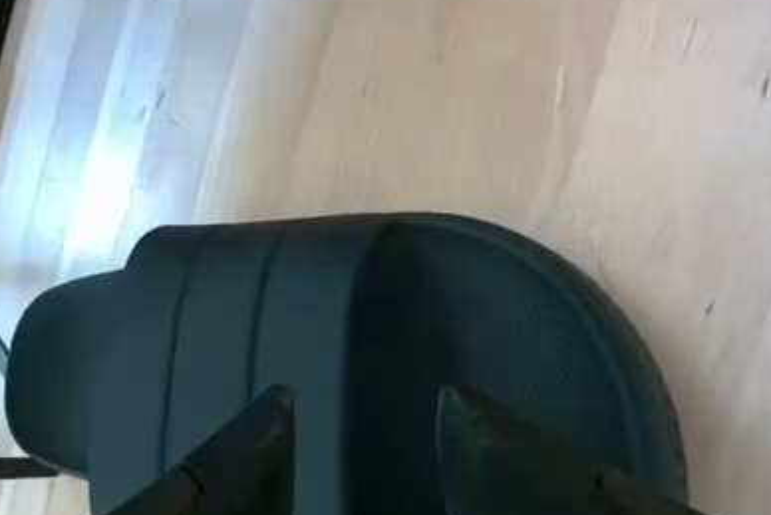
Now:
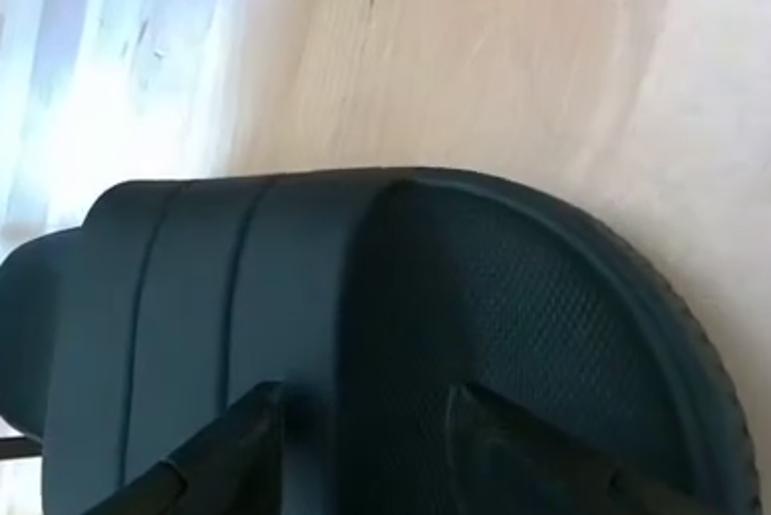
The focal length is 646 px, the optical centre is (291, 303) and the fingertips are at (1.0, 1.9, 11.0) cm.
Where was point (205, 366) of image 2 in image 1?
[233, 384]
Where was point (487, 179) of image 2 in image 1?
[469, 221]
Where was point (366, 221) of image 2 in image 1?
[371, 254]
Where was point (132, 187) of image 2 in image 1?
[169, 230]
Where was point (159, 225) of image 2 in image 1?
[195, 261]
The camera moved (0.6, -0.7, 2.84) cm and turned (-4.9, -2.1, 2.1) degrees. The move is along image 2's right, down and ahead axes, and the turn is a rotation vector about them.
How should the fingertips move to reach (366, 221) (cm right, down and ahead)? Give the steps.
In image 1: (371, 254)
Lens distortion: too large to triangulate
Estimated depth ≈ 10.9 cm
Right of the camera = (x − centre x) × depth / focal length = (366 − 291) × 10.9 / 646 = 1.3 cm
Down from the camera = (y − centre y) × depth / focal length = (221 − 303) × 10.9 / 646 = -1.4 cm
From the fingertips = (right, down, depth) − fingertips = (1.3, -1.4, 10.9) − (1.0, 1.9, 11.0) = (0.3, -3.3, -0.1) cm
Between the fingers? no
